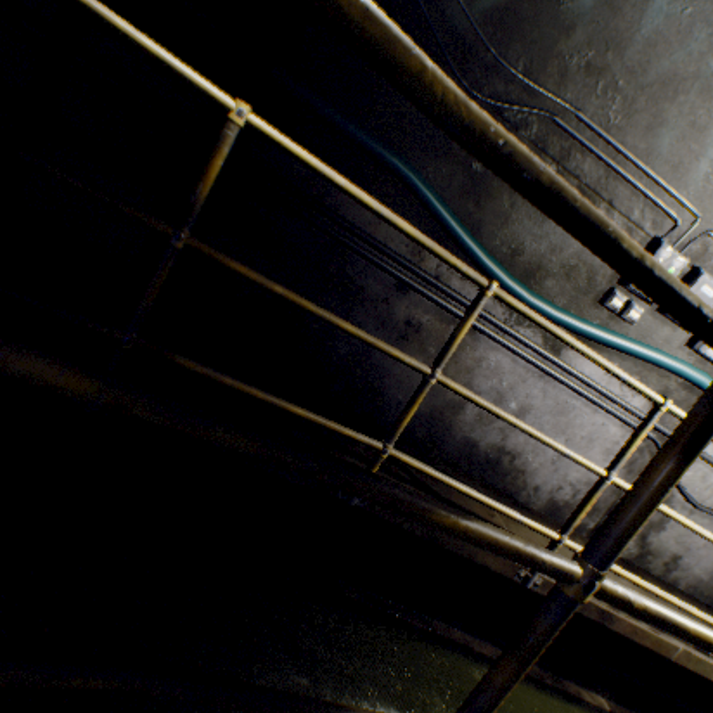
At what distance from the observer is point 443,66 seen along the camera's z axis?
3.55 metres

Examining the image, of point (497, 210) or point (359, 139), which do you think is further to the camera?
point (497, 210)

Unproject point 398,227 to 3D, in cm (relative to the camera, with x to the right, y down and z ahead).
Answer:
(19, -54, 246)

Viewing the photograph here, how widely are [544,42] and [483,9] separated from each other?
1.40ft

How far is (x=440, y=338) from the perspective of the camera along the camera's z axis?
4.20 metres

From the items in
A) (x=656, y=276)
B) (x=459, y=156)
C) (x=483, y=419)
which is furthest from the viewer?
(x=483, y=419)

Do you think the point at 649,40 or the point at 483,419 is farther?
the point at 483,419

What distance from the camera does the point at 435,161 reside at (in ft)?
12.4

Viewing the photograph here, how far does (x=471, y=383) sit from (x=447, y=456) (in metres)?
0.64

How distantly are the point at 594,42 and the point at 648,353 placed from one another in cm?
214

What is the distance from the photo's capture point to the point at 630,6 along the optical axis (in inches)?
132

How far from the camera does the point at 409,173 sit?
12.0 feet

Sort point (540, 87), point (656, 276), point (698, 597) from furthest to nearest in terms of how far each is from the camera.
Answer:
1. point (698, 597)
2. point (540, 87)
3. point (656, 276)

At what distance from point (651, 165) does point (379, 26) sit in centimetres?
390

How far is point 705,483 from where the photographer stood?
4.68 meters

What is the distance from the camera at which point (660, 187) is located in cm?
392

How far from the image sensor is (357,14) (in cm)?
62

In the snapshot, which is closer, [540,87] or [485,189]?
[540,87]

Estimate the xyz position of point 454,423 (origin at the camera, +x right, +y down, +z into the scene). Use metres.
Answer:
(0.80, 0.55, 4.40)

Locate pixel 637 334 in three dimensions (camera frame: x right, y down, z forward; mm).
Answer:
(2228, -156, 4320)

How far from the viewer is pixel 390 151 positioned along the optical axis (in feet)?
11.9

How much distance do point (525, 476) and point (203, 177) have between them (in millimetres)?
3553

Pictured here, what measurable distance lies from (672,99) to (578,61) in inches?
25.6
